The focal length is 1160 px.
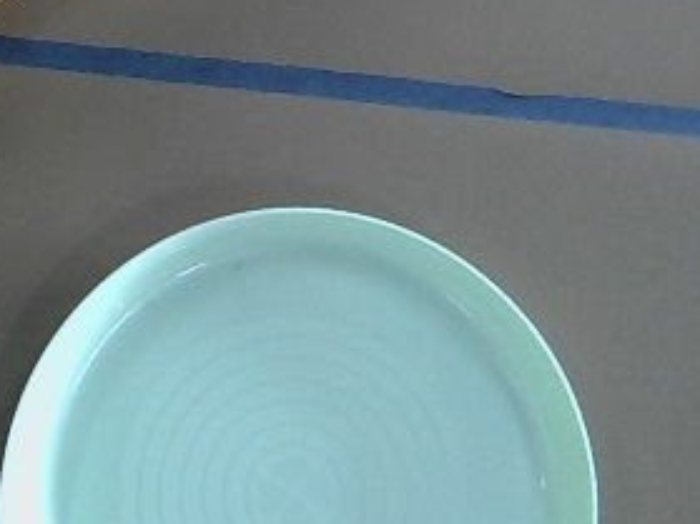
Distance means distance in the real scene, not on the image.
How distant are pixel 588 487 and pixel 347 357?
88 mm

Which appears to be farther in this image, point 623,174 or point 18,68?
point 623,174

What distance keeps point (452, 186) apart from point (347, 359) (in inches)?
2.72

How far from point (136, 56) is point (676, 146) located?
18.7 cm

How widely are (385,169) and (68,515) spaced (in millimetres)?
156

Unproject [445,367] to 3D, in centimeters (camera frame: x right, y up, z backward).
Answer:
(3.1, -3.5, -39.6)

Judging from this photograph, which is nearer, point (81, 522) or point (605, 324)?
point (81, 522)

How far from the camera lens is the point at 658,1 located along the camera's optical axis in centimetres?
41.2

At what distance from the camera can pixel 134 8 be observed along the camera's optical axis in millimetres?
389

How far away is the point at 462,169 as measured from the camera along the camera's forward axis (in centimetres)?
40.4

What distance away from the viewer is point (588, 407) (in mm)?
409

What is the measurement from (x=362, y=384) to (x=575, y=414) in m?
0.069

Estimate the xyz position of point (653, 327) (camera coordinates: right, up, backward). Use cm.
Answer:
(10.1, -2.1, -41.2)

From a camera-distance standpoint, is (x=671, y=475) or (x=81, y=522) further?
(x=671, y=475)

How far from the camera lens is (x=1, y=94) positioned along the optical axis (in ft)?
1.258

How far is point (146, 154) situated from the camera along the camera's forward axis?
39.0 centimetres

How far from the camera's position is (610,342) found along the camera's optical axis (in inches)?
16.13

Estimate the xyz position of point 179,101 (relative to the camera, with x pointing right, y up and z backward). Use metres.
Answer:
(-0.058, 0.055, -0.391)

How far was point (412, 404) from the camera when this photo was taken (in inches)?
15.58

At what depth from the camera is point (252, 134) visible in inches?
15.54

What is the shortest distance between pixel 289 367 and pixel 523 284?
8.4cm
